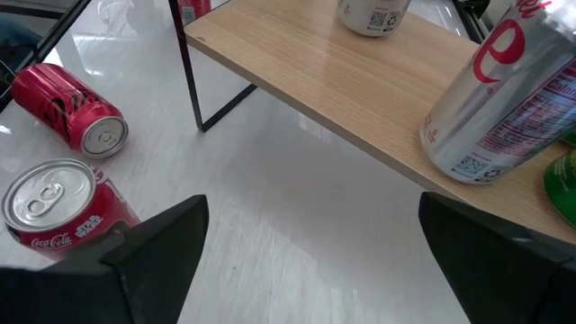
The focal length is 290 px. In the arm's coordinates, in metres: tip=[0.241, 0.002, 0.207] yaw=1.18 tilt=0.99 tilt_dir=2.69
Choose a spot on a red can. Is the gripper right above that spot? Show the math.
Red can: pixel (50, 94)
Going straight down, the gripper lands at: (277, 312)
Gap right in the picture ≈ -0.253 m
Gap up in the picture ≈ 0.191 m
Picture right, in the arm's axes = (cos(yaw), sin(yaw)) = (cos(1.18), sin(1.18)) = (0.381, 0.925)
Picture up, in the arm's axes = (-sin(yaw), cos(yaw)) = (-0.925, 0.381)
Move = gap right × picture right + gap up × picture up = -0.253 × (0.381, 0.925) + 0.191 × (-0.925, 0.381) = (-0.273, -0.161) m
Target = tip + move = (0.241, 0.002) + (-0.273, -0.161) = (-0.032, -0.159) m
Distance to move = √((-0.273)² + (-0.161)²) = 0.317 m
Lined up (within 0.02 m)? 0.317 ≥ 0.02, so no
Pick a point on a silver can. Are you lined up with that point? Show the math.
Silver can: pixel (373, 17)
Going straight down, the gripper lands at: (277, 312)
Gap right in the picture ≈ 0.070 m
Gap up in the picture ≈ 0.217 m
Picture right, in the arm's axes = (cos(yaw), sin(yaw)) = (cos(1.18), sin(1.18)) = (0.381, 0.925)
Picture up, in the arm's axes = (-sin(yaw), cos(yaw)) = (-0.925, 0.381)
Move = gap right × picture right + gap up × picture up = 0.070 × (0.381, 0.925) + 0.217 × (-0.925, 0.381) = (-0.174, 0.147) m
Target = tip + move = (0.241, 0.002) + (-0.174, 0.147) = (0.067, 0.149) m
Distance to move = √((-0.174)² + 0.147²) = 0.228 m
Lined up (within 0.02 m)? 0.228 ≥ 0.02, so no
